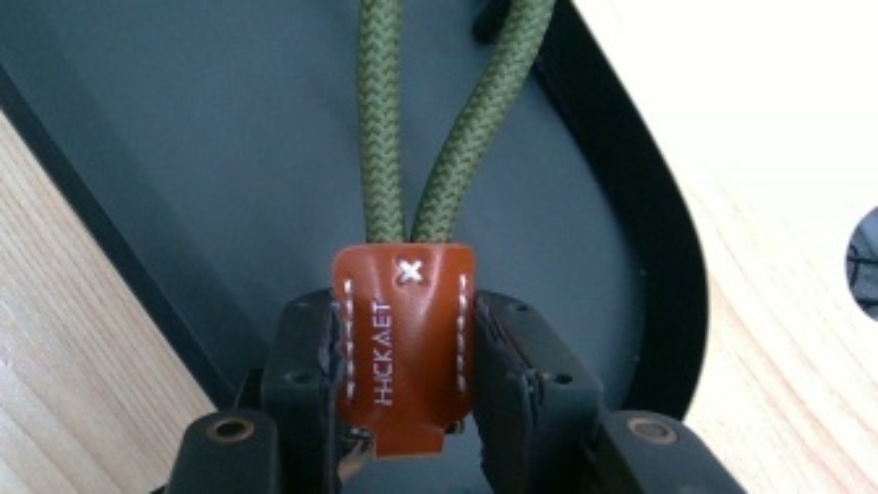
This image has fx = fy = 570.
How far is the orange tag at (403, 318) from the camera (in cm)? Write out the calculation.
Physical size: about 3.6 cm
Edges: (403, 244), (403, 456)
Size in pixels = 456 - 244 = 212 px
Depth = focal length * physical size / size in pixels = 570 * 3.6 / 212 = 9.7 cm
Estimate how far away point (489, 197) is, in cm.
19.7
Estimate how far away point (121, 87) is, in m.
0.181
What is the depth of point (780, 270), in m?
0.214
